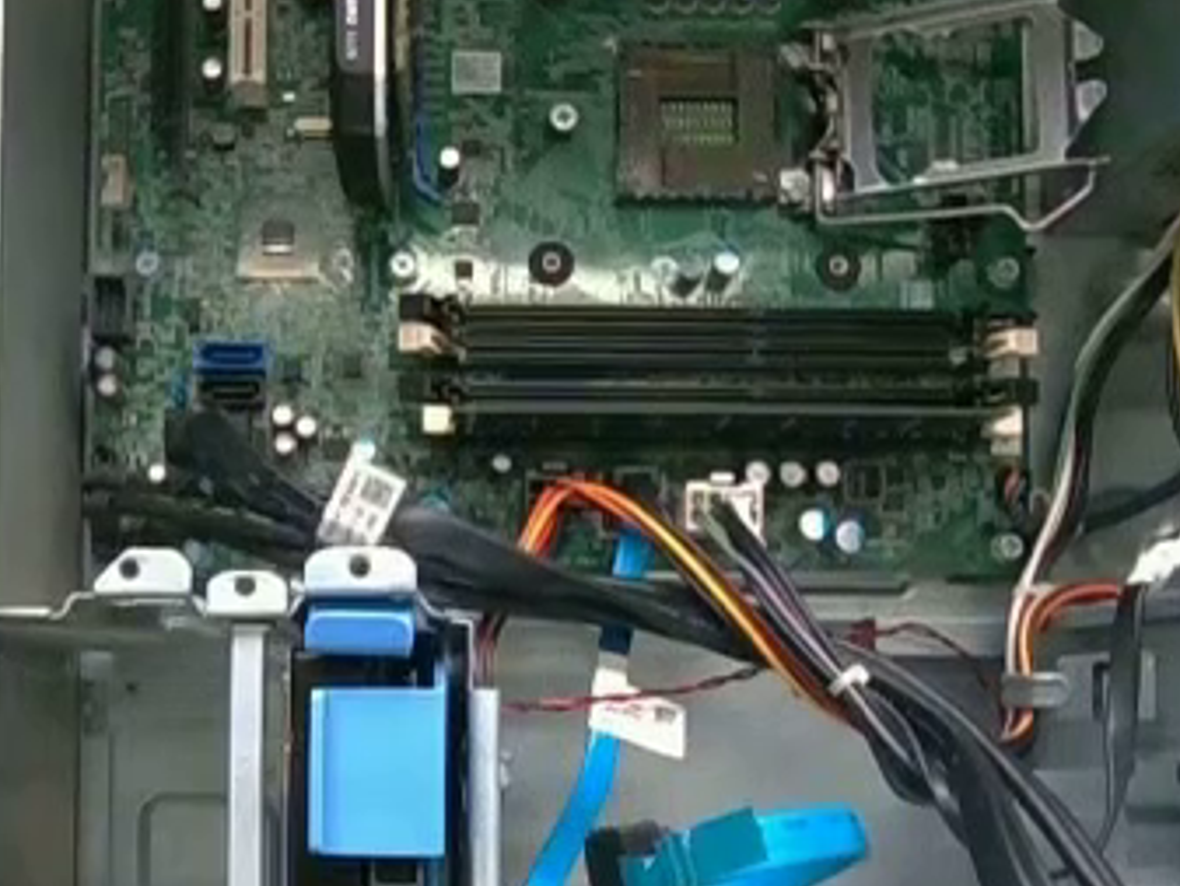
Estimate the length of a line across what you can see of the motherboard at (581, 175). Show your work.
Actual size ≈ 22.8 cm
Edges: (97, 164), (990, 186)
Apparent size = √((990 − 97)² + (186 − 164)²) = 893 px
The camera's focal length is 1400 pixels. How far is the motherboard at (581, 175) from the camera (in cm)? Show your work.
Distance = focal length × actual size ÷ apparent size = 1400 × 22.8 ÷ 893 = 35.7 cm
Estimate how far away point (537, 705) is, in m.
0.313
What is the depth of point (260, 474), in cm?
29.8
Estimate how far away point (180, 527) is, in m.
0.311
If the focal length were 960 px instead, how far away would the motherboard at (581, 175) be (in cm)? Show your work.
Distance = focal length × actual size ÷ apparent size = 960 × 22.8 ÷ 893 = 24.5 cm
